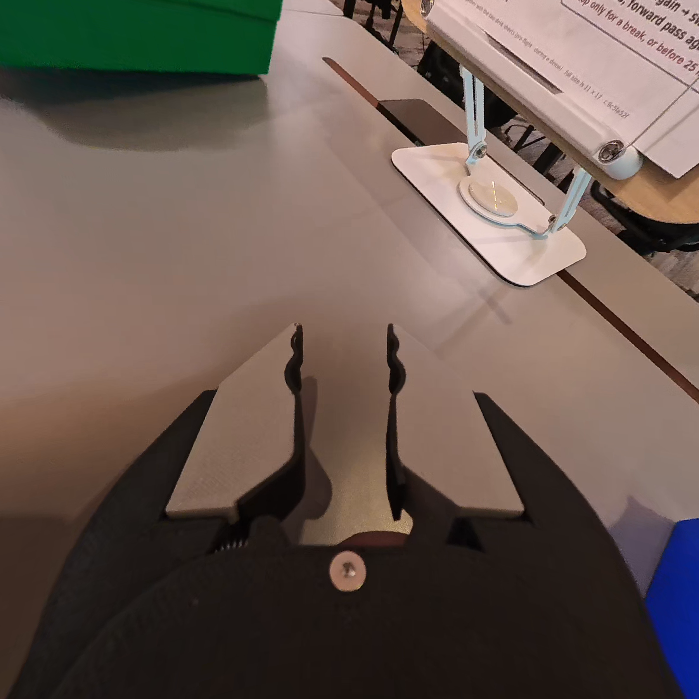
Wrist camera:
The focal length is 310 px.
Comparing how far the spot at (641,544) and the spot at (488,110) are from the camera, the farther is the spot at (488,110).
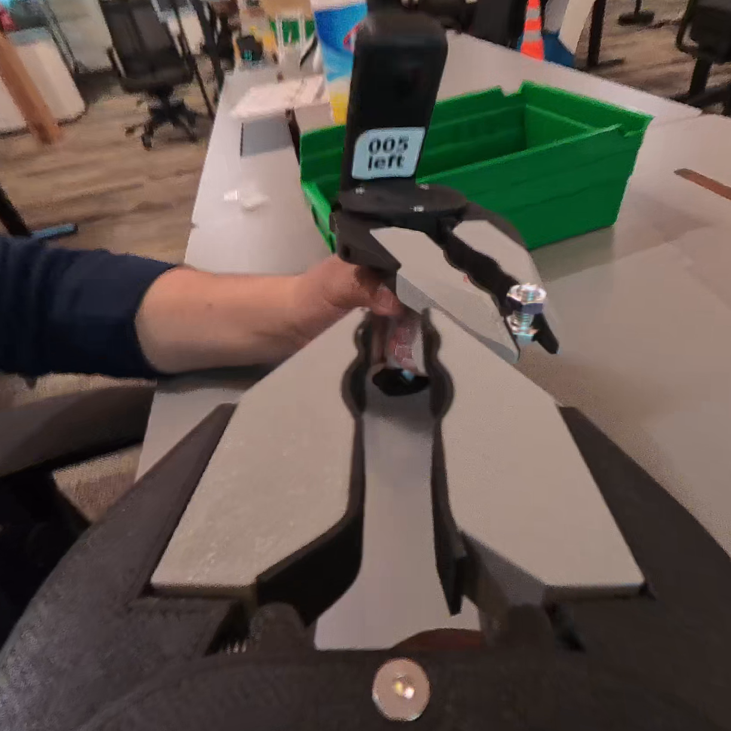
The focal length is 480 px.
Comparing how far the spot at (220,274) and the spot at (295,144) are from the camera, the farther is the spot at (295,144).
